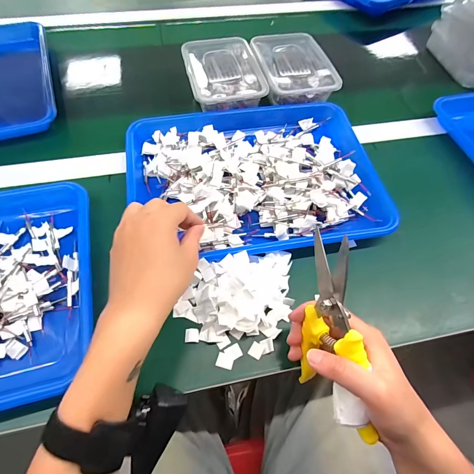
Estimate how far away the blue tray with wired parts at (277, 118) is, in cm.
43.5
